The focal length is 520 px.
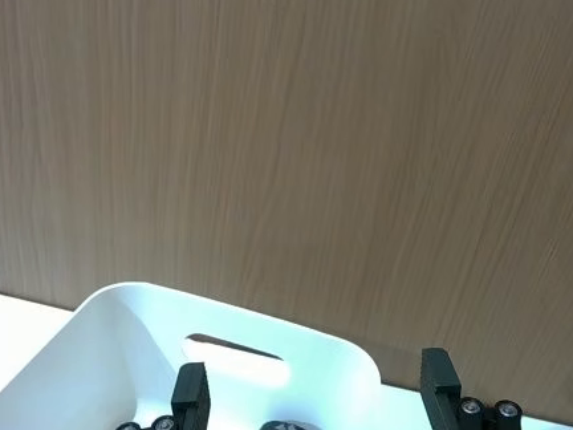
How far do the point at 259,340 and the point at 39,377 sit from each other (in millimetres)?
133

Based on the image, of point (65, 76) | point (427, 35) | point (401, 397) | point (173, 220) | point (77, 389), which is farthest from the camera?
point (401, 397)

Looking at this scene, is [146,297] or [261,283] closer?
[146,297]

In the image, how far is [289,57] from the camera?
1.126 feet

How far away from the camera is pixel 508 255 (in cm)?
38.4

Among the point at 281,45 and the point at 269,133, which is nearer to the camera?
the point at 281,45

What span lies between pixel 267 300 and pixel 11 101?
0.833ft

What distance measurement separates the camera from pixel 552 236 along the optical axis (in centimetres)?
37.0

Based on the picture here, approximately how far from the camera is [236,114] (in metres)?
0.370

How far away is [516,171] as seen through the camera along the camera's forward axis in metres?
0.351

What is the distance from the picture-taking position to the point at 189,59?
357 millimetres

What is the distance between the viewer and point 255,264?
43.1cm

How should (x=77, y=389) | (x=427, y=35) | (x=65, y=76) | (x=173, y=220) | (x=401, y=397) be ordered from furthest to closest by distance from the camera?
(x=401, y=397), (x=173, y=220), (x=65, y=76), (x=77, y=389), (x=427, y=35)

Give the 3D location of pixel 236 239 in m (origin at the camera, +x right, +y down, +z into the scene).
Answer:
(-0.040, 0.020, 0.421)

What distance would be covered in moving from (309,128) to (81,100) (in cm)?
17.0

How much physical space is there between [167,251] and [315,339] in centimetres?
16.2

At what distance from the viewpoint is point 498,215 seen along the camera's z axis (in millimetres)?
370

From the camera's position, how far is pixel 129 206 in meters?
0.425

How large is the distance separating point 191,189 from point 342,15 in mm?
172

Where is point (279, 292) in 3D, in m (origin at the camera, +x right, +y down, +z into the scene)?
(-0.006, 0.065, 0.440)

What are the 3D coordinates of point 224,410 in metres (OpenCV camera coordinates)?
(-0.045, 0.145, 0.390)

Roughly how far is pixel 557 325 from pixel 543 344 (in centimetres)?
2.2

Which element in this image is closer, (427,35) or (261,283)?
(427,35)
